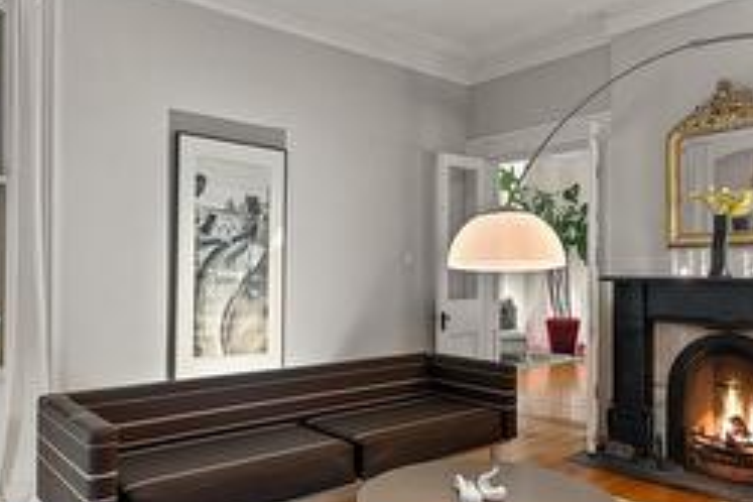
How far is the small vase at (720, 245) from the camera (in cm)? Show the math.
Opposite edges: (721, 212), (717, 278)
True size ≈ 40.7 cm
Apparent size = √((721 - 717)² + (278 - 212)²) = 66 px
Focal length ≈ 620 px
Distance from the camera = focal length · true size / apparent size = 620 · 40.7 / 66 = 382.3 cm
